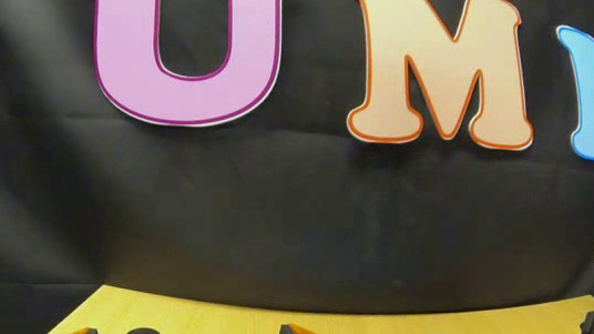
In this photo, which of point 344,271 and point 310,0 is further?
point 344,271

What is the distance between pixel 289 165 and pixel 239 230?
4.92 inches

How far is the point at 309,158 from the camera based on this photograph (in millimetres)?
475

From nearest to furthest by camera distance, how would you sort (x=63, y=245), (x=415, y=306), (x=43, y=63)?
(x=43, y=63), (x=63, y=245), (x=415, y=306)

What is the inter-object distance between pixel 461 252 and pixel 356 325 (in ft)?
0.69

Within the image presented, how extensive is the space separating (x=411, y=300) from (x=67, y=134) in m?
0.62

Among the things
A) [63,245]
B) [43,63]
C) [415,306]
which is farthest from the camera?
[415,306]

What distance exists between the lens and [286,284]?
51.2 centimetres

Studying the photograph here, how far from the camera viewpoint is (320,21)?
458 mm

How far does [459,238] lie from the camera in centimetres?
50.7

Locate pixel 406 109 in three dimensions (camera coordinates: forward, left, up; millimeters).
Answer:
(473, -156, 90)

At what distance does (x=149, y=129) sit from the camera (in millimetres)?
451

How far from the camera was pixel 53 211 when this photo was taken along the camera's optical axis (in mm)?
458

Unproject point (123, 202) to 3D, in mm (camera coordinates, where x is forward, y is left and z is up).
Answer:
(467, 250, -58)

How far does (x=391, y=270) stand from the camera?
516 millimetres

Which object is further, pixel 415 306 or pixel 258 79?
pixel 415 306

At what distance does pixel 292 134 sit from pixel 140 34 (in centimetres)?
26.5

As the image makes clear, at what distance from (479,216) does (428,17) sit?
342 millimetres

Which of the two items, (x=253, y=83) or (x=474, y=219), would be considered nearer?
(x=253, y=83)

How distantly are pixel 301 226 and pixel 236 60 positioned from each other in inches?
10.69

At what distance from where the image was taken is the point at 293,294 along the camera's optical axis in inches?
20.31

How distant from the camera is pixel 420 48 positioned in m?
0.47

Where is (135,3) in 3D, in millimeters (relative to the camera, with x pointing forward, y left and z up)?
(425, 213, 276)
